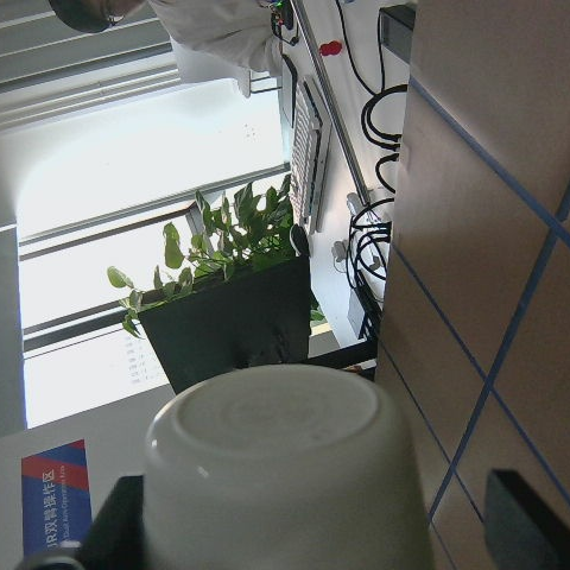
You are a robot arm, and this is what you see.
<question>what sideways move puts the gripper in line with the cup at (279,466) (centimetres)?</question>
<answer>1 centimetre left</answer>
